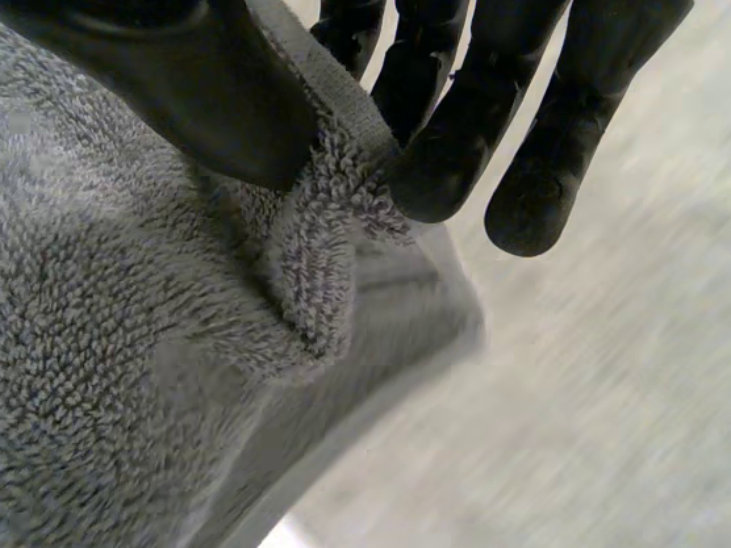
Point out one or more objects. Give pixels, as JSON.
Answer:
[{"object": "towel", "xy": [105, 380]}]

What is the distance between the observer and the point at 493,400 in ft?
1.858

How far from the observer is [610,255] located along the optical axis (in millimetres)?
558

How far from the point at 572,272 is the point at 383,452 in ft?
0.949

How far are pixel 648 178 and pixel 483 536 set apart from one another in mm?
423

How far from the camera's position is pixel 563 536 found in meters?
0.530

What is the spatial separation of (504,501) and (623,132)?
423 mm

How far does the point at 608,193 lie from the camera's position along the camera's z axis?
22.37 inches

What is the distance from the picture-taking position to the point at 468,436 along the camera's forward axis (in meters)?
0.567

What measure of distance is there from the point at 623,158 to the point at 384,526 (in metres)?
0.485

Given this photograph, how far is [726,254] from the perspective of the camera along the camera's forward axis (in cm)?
53.0

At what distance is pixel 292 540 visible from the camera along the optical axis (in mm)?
584

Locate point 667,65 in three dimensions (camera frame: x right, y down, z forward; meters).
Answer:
(0.340, -0.236, 0.573)

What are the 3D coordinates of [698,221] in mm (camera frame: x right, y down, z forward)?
(351, -55, 541)

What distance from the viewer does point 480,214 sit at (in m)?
0.600
